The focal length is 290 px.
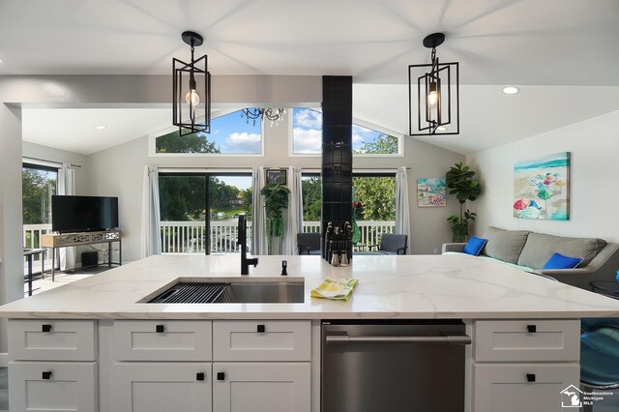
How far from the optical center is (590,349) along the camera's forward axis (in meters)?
1.42

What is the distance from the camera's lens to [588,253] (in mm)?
3129

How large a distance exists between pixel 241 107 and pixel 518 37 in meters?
1.99

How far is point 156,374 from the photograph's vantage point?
1192 millimetres

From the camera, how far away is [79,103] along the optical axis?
7.26 feet

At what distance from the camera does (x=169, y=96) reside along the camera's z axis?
7.30ft

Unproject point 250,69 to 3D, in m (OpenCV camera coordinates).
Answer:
(-0.45, -1.04, 2.17)

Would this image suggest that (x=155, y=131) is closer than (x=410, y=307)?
No

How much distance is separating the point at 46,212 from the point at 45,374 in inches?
216

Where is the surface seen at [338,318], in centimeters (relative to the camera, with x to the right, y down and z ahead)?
(12, 46, 117)

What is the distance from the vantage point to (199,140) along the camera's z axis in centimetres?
591

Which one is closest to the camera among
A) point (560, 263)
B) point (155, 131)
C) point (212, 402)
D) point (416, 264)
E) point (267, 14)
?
point (212, 402)

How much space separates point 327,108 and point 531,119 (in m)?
3.34

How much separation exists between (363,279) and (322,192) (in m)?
0.86

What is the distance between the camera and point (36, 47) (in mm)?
1823

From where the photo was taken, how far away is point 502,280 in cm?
162

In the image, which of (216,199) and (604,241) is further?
(216,199)

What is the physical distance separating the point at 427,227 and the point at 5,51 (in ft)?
20.5

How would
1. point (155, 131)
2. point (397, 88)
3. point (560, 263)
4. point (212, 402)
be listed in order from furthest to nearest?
point (155, 131) → point (397, 88) → point (560, 263) → point (212, 402)

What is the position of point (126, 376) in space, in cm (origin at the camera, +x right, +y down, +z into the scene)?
(-76, 71, 119)

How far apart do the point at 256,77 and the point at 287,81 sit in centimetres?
25

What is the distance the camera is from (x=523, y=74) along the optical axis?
225 cm
